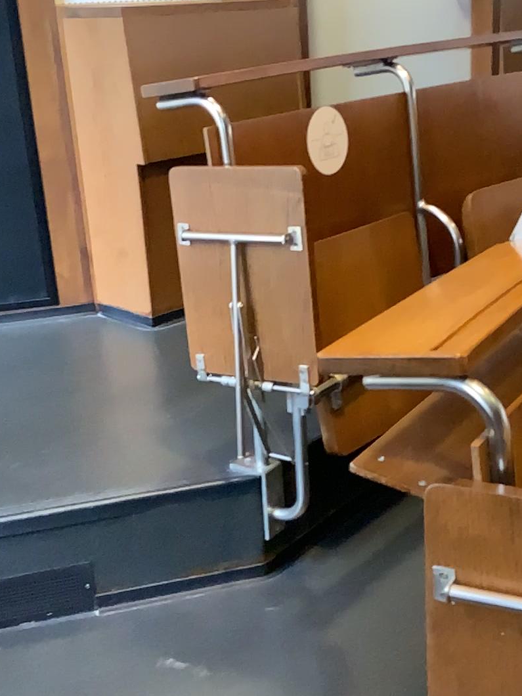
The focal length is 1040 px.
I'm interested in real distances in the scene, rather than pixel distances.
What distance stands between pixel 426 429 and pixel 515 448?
0.36 ft

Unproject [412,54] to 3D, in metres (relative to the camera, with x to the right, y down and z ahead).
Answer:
(0.53, -1.04, 3.66)

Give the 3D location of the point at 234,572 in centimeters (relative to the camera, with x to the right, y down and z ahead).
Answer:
(-5, 46, 216)

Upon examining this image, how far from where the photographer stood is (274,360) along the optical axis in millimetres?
1942

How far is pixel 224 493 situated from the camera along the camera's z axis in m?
2.10

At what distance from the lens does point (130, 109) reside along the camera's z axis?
114 inches

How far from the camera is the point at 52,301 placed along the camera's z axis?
324 cm

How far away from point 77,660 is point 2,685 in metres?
0.13

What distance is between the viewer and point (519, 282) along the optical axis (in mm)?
1310

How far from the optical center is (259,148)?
2.07m

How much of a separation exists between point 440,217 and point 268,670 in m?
1.03

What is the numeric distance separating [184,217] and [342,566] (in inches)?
31.0

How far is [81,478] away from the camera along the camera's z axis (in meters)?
2.12

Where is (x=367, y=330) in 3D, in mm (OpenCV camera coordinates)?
(122, -20, 1195)

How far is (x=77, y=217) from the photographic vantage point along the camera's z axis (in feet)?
10.2

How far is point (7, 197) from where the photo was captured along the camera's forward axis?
3.09 metres

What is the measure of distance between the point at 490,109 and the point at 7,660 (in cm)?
175
